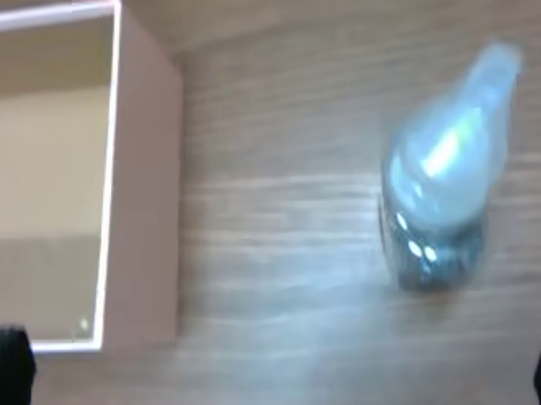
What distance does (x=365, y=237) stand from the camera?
341 mm

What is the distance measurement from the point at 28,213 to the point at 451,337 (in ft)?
0.99

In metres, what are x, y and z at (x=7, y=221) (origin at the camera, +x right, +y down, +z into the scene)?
(-0.193, 0.013, 0.392)

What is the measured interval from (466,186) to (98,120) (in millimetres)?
297

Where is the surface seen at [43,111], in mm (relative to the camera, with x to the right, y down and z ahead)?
(-176, -70, 407)

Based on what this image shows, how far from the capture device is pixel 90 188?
38.5cm

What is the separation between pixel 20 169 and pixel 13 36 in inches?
4.38

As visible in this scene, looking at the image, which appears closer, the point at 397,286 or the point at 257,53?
the point at 397,286

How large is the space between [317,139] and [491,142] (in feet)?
0.62

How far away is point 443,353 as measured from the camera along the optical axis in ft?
1.04

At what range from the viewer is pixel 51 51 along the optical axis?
1.140 ft

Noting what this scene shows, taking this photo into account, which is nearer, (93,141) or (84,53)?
(84,53)

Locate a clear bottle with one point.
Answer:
(445,183)

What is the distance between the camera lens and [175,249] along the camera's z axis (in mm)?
356

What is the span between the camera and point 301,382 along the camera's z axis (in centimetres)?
33.0

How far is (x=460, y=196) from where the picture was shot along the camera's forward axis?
18.5 centimetres

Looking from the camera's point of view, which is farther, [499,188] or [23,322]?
[23,322]

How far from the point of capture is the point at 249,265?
1.153 feet
